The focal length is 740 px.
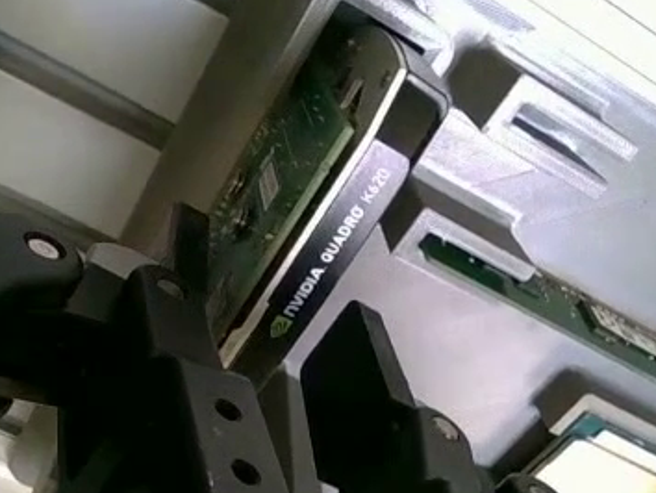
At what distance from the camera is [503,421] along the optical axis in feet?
0.808

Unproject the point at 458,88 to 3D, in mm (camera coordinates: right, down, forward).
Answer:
(32, -39, 193)

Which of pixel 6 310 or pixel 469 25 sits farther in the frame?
pixel 469 25

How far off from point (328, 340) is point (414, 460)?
0.047 meters

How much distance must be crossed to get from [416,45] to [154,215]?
0.293ft

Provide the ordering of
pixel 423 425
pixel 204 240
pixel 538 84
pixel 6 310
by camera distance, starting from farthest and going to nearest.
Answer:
pixel 538 84
pixel 204 240
pixel 423 425
pixel 6 310

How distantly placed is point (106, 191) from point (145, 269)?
9.8 centimetres

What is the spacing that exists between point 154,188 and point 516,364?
12.4 cm

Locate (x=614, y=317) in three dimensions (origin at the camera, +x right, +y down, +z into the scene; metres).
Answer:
(0.083, 0.021, 0.224)

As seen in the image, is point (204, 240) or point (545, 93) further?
point (545, 93)

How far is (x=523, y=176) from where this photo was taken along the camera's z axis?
20.8 cm

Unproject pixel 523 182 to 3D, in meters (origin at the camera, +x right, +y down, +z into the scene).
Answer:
(0.052, -0.017, 0.208)

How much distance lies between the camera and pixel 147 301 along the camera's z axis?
103mm

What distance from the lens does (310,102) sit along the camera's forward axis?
0.487ft

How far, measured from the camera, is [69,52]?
0.606 ft

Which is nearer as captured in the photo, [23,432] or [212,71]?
[212,71]

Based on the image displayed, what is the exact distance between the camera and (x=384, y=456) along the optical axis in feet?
0.384

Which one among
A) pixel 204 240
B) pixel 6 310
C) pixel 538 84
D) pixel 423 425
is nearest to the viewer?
pixel 6 310

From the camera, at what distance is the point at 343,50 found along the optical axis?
14.9 centimetres

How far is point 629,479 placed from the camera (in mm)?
243

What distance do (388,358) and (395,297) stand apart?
3.32 inches

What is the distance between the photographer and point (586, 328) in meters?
0.207

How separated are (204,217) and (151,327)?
5.4cm
